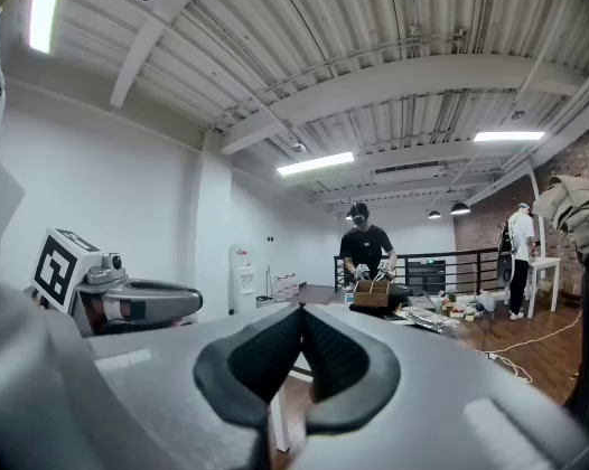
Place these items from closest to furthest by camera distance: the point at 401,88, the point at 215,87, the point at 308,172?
the point at 401,88 < the point at 215,87 < the point at 308,172

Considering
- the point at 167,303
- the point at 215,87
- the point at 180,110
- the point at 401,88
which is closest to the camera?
the point at 167,303

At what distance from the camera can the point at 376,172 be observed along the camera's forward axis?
10.806 feet

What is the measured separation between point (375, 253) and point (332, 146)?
87.33 inches

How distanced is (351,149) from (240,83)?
2349 mm

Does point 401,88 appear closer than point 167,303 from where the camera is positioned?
No

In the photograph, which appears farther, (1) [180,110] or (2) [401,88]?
(1) [180,110]

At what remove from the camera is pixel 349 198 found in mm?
5033

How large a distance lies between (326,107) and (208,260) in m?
2.447

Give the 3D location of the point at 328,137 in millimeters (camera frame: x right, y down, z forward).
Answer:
(571, -1653, 2550)

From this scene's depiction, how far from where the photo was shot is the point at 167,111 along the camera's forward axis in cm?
169.9

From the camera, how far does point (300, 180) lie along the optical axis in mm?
3776

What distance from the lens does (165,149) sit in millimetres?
1868

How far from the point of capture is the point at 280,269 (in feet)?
13.297

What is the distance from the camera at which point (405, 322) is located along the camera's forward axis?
650 mm

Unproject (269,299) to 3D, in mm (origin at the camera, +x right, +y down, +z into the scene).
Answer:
(-488, 1245, 3171)

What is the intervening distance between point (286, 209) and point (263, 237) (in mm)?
1078

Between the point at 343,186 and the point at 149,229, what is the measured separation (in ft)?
15.540

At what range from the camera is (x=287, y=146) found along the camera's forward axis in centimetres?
287.5

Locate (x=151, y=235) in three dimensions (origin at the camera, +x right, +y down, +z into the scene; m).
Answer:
(-1.840, 0.035, 1.830)

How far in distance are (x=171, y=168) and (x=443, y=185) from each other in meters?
6.026

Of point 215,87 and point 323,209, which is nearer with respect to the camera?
point 215,87

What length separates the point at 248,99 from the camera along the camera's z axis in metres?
1.747
